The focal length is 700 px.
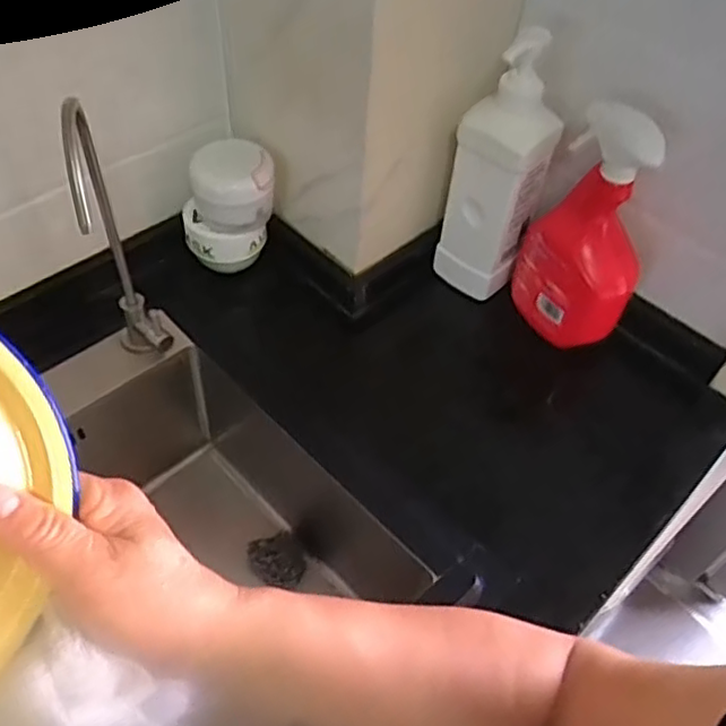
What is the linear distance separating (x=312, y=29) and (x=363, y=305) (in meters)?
0.272

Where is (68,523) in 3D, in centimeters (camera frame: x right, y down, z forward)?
(-11.6, 6.3, 27.7)

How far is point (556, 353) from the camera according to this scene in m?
0.721

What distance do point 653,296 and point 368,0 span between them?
42.6cm

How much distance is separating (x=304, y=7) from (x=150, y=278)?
303 millimetres

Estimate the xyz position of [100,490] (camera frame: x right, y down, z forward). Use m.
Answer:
(-0.110, 0.053, 0.295)

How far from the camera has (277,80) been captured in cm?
67.3

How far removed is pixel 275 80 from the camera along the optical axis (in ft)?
2.214

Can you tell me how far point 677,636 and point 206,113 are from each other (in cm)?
117.1

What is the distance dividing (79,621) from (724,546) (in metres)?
1.183

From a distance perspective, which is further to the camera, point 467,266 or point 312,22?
point 467,266

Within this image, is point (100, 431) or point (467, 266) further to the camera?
point (100, 431)

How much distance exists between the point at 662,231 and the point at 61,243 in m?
0.597

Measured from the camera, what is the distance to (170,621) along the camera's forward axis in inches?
11.13

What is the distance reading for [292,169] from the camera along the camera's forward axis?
729 mm

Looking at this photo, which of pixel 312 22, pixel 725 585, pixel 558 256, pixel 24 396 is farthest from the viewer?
pixel 725 585

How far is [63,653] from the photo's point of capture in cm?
26.7

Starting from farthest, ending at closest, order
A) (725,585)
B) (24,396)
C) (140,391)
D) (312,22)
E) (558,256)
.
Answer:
(725,585)
(140,391)
(558,256)
(312,22)
(24,396)

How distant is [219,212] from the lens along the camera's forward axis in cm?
72.7

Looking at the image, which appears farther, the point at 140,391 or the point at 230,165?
the point at 140,391

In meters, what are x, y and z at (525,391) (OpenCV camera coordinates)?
(0.161, 0.029, 0.696)

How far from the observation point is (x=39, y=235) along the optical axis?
66.5cm

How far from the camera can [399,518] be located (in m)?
0.615
